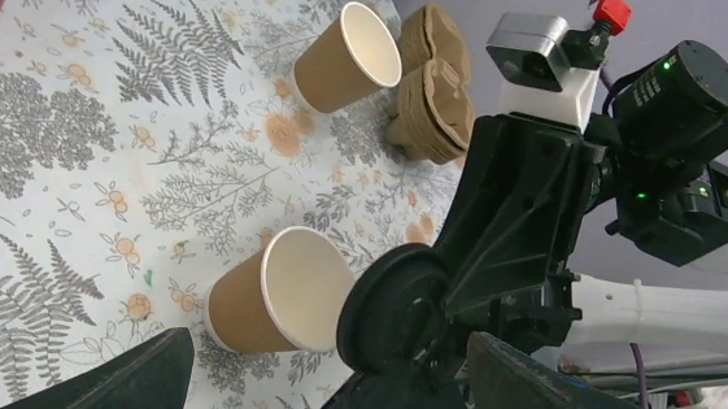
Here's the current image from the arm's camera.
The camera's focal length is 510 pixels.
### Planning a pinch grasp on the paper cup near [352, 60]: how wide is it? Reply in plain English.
Just about 0.070 m.

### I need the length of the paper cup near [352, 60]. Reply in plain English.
Estimated 0.109 m.

